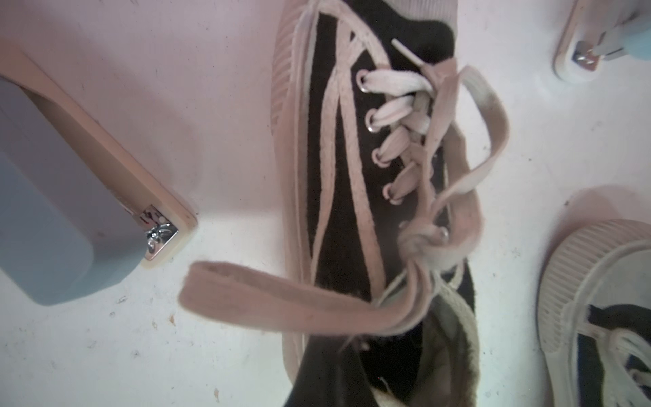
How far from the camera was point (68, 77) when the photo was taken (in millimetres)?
137

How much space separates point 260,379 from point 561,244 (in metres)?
0.247

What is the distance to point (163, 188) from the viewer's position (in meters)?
0.145

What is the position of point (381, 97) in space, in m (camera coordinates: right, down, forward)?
(0.024, -0.041, 0.096)

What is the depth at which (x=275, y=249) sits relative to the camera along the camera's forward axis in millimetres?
158

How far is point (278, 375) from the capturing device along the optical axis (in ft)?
0.559

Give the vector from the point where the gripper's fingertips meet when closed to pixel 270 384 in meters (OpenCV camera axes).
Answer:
(-0.042, 0.079, 0.076)

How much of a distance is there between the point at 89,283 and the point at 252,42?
14.3 cm

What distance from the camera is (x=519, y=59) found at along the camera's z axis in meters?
0.158

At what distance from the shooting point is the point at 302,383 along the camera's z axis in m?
0.062

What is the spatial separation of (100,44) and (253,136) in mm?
102

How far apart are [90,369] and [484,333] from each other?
0.957 feet

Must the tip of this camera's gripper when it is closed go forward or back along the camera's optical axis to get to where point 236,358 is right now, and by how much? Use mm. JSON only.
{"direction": "forward", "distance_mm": 71}

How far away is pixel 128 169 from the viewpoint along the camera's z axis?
0.133 metres

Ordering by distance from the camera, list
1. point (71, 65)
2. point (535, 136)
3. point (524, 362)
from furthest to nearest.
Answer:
point (524, 362), point (535, 136), point (71, 65)

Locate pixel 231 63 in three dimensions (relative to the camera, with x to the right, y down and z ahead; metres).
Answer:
(-0.059, -0.081, 0.143)

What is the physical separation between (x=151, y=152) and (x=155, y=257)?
0.063 m

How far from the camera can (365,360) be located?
9.0 cm

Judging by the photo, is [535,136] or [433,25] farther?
[535,136]

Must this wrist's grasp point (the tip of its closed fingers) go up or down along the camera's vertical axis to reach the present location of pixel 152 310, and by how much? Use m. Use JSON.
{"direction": "down", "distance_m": 0.021}

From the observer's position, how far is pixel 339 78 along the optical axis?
95 mm

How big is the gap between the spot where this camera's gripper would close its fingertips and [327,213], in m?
0.045

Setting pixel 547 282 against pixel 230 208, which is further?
pixel 547 282

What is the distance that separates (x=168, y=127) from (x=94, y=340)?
147mm

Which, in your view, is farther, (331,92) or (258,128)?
(258,128)

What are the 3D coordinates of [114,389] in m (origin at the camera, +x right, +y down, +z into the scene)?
(-0.150, 0.126, 0.162)

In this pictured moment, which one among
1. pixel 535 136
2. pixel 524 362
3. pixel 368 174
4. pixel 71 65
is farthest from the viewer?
pixel 524 362
